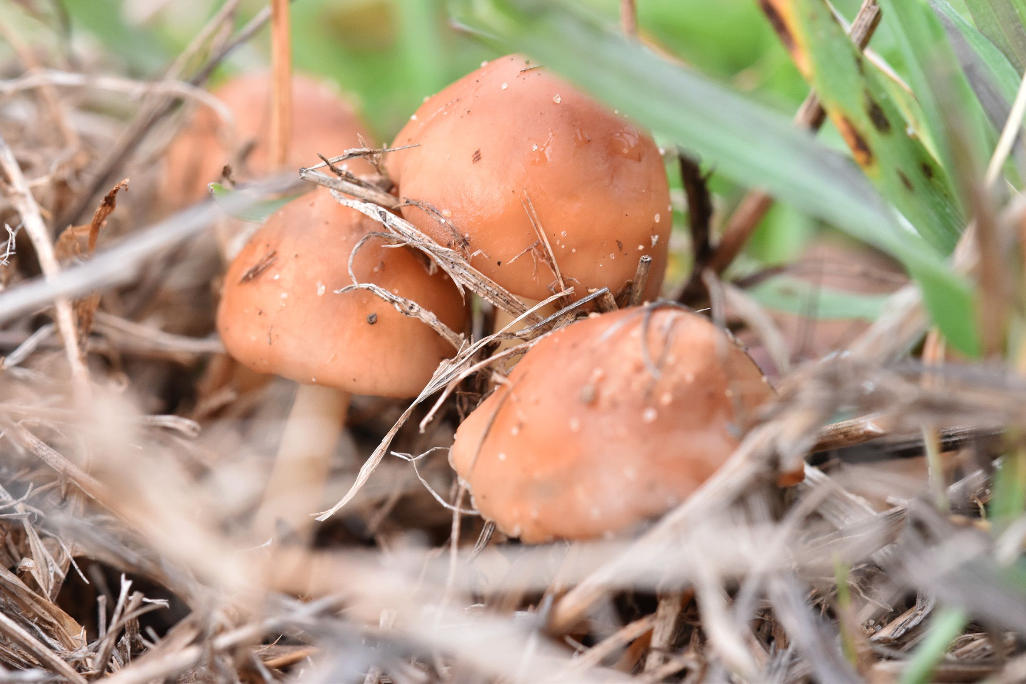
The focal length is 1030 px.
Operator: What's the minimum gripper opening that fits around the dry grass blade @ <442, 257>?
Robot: To grasp the dry grass blade @ <442, 257>, the gripper must open about 0.2 centimeters.
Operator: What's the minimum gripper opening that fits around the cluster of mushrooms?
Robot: To grasp the cluster of mushrooms, the gripper must open about 7.2 centimeters.
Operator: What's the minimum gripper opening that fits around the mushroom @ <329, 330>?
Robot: To grasp the mushroom @ <329, 330>, the gripper must open about 2.9 centimeters.
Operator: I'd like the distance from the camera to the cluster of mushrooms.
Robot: The cluster of mushrooms has a depth from the camera of 11.7 centimeters.
